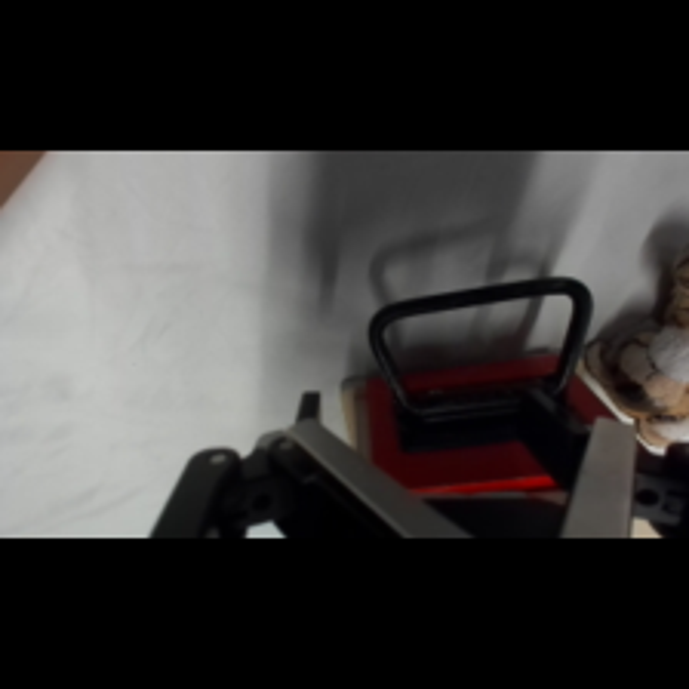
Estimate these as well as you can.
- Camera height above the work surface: 20.8 centimeters
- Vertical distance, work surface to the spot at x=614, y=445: 13.6 centimeters
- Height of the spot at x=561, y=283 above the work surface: 4.6 centimeters
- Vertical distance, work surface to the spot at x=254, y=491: 13.6 centimeters
